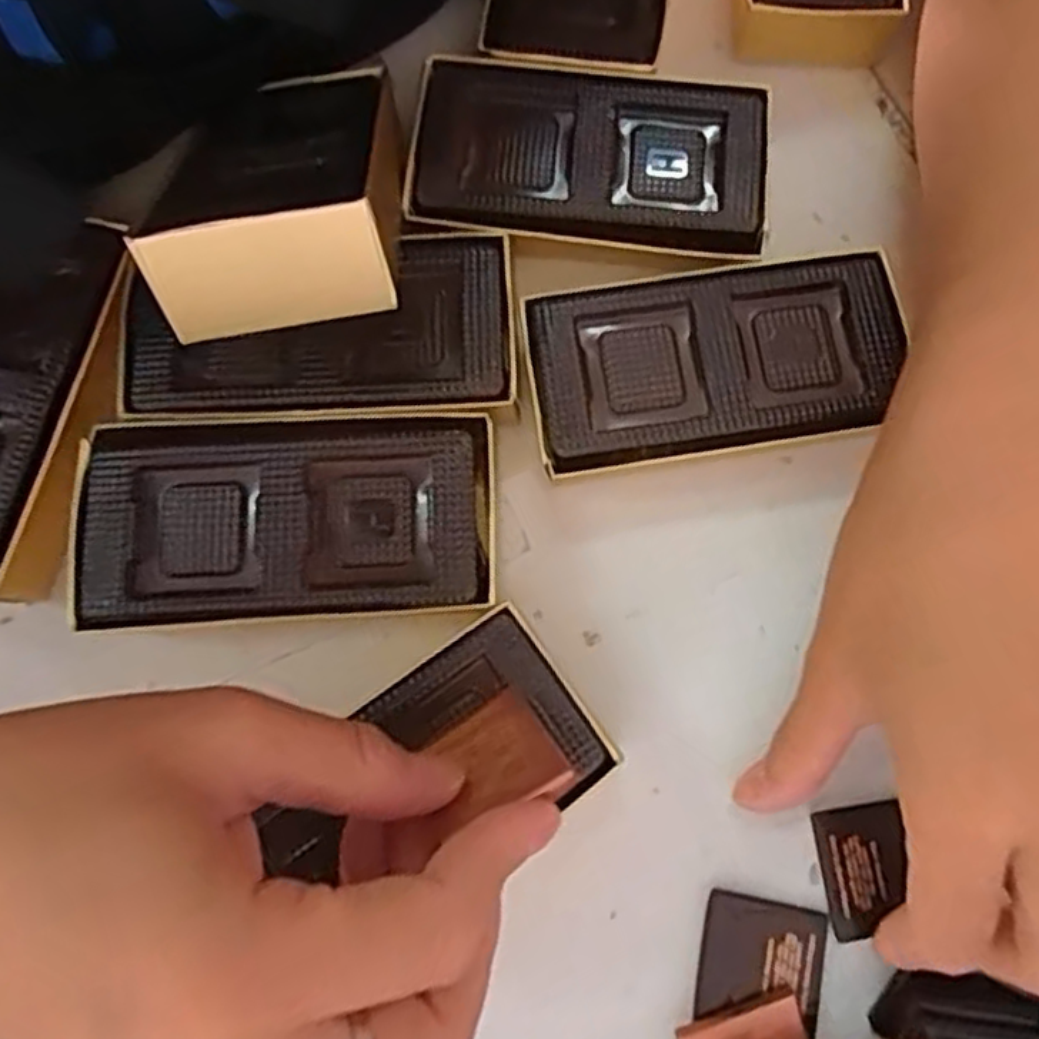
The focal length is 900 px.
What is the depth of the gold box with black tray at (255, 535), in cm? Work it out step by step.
Opposite edges: (72, 527), (494, 516)
True span ≈ 12.5 cm
Span in the image = √((494 − 72)² + (527 − 516)²) = 422 px
Distance = focal length × true span / span in the image = 900 × 12.5 / 422 = 26.7 cm
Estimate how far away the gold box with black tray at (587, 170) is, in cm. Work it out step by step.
Opposite edges: (412, 139), (766, 177)
True span ≈ 11.9 cm
Span in the image = √((766 − 412)² + (177 − 139)²) = 356 px
Distance = focal length × true span / span in the image = 900 × 11.9 / 356 = 30.1 cm
